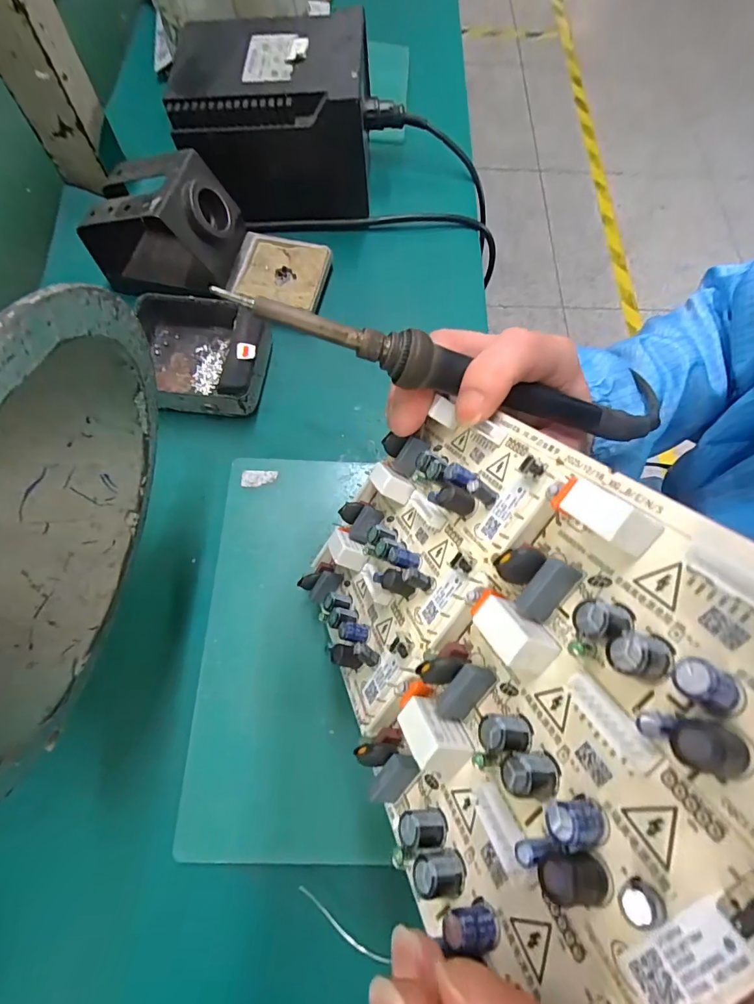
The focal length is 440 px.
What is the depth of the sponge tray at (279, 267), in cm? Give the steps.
Edge pixels: (237, 259), (328, 281)
Physical size ≈ 7.3 cm
Size in the image = √((328 − 237)² + (281 − 259)²) = 94 px
Distance from the camera = focal length × physical size / size in the image = 440 × 7.3 / 94 = 34.2 cm
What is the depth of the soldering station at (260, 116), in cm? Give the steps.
Edge pixels: (266, 17), (266, 221)
Physical size ≈ 16.5 cm
Size in the image = 221 − 17 = 204 px
Distance from the camera = focal length × physical size / size in the image = 440 × 16.5 / 204 = 35.6 cm
